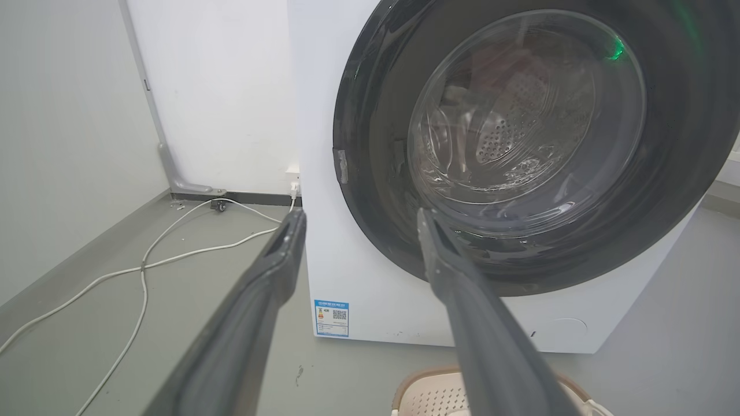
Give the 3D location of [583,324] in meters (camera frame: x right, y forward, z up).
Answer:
(0.425, 0.545, -0.247)

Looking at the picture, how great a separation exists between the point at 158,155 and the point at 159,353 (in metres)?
0.723

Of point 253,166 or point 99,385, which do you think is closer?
point 99,385

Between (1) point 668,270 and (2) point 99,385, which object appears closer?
(2) point 99,385

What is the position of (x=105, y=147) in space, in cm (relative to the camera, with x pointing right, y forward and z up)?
(-78.5, 82.5, 15.7)

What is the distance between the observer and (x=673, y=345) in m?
0.611

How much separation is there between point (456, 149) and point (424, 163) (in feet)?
0.179

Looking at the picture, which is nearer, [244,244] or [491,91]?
[491,91]

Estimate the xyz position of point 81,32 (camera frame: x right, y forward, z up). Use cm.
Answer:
(-74.8, 69.6, 43.6)

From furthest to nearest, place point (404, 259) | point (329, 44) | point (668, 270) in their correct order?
1. point (668, 270)
2. point (404, 259)
3. point (329, 44)

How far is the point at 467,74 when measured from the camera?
1.196 feet

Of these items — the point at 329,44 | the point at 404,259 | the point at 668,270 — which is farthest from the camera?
the point at 668,270

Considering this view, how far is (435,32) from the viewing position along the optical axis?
0.310 meters

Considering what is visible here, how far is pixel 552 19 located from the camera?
1.014ft

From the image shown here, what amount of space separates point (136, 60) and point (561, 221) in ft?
4.004

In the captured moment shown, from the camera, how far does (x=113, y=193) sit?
876 mm

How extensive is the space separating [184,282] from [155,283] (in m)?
0.078

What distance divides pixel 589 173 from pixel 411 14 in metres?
0.335

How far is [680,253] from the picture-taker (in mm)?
884

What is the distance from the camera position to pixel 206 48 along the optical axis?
0.857 metres

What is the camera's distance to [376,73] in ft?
1.064

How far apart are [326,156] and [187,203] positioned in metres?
1.048

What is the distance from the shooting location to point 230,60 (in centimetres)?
87.5
